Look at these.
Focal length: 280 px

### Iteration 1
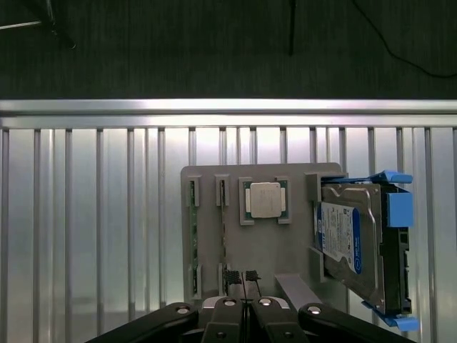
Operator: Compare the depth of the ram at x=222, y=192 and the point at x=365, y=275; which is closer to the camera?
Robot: the point at x=365, y=275
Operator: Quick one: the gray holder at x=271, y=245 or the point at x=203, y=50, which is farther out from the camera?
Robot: the point at x=203, y=50
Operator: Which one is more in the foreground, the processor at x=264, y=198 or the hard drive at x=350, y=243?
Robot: the hard drive

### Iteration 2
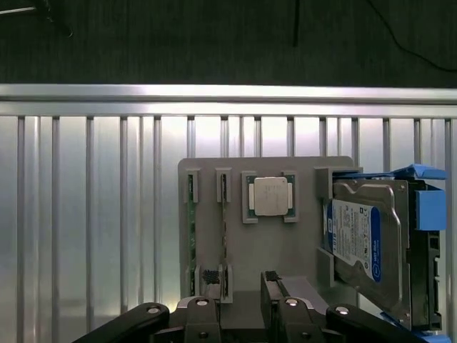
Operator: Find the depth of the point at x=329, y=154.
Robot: 34.1 cm
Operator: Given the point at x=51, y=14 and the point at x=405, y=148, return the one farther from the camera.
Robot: the point at x=51, y=14
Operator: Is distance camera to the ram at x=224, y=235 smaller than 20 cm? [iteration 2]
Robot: no
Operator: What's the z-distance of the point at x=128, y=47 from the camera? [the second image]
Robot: 117.0 cm
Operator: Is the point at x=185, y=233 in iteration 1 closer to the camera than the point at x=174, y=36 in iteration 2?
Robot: yes
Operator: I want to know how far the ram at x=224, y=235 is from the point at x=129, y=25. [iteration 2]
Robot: 117.7 cm
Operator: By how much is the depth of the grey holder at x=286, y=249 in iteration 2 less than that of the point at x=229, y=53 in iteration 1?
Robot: 90.7 cm
